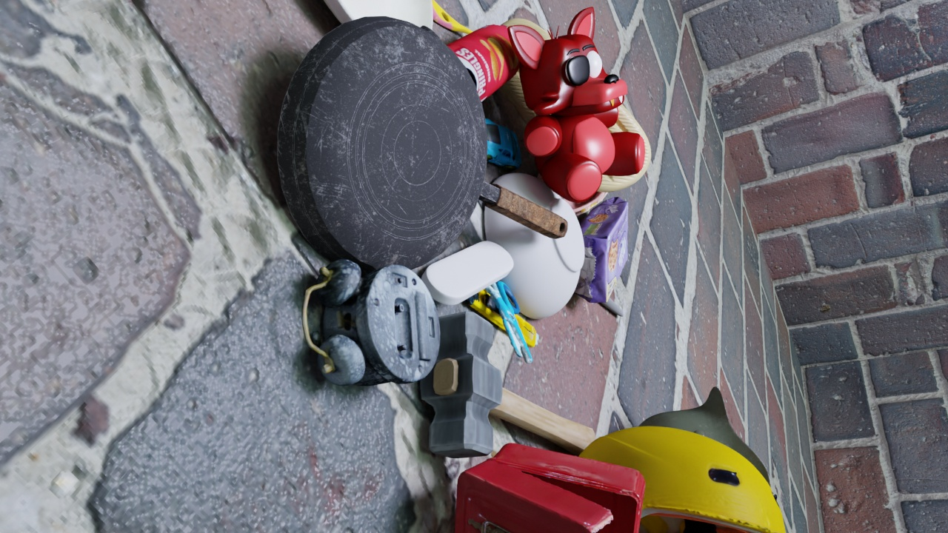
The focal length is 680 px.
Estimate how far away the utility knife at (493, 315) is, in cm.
72.4
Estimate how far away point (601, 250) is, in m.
0.925
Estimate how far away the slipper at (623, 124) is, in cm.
87.6
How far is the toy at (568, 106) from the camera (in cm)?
76.9
